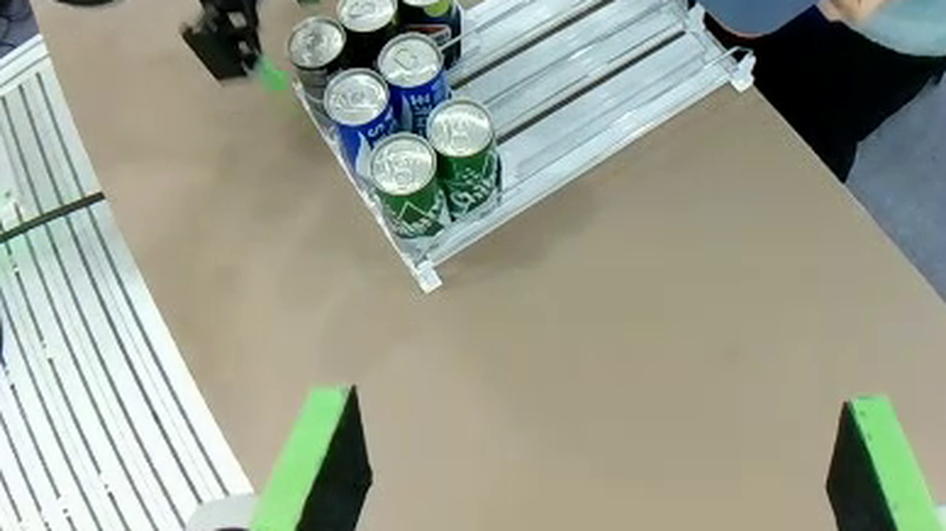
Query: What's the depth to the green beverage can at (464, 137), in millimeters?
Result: 663 mm
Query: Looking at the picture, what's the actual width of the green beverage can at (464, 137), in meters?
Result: 0.047 m
